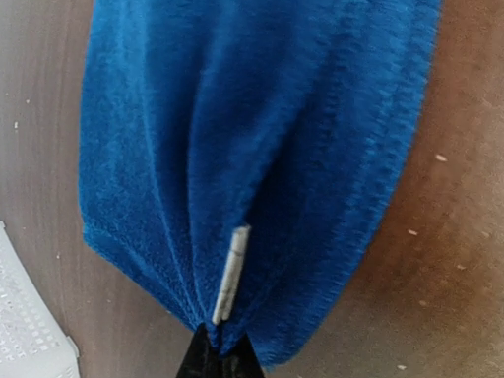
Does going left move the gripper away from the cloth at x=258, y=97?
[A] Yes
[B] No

A

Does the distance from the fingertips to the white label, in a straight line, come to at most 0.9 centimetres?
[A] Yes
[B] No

B

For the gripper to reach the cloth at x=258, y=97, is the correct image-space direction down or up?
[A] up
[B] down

A

